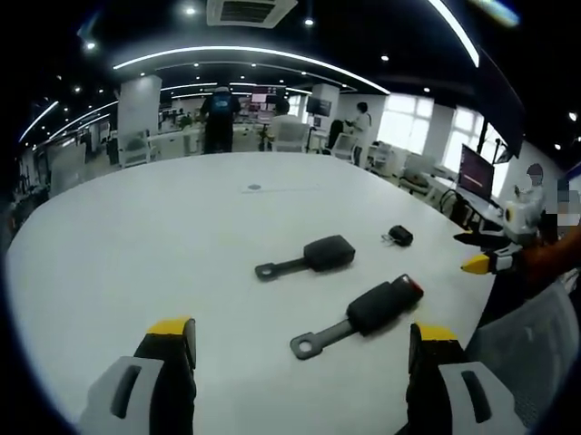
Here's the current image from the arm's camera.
dist the spot at (375, 143) to the spot at (183, 125) (cm) ... 448.6
closer to camera (the spot at (423, 259) vs the spot at (309, 368)) ... spot at (309, 368)
the spot at (375, 143) z-depth (cm) ... 431.1
the spot at (400, 334) depth (from camera) (cm) ... 19.9
est. distance the spot at (275, 335) to the spot at (423, 259) (cm) ... 34.1
depth separation the spot at (275, 335) to the spot at (250, 199) (cm) ... 28.5
the spot at (250, 199) to the spot at (400, 334) straight line (cm) ... 43.4
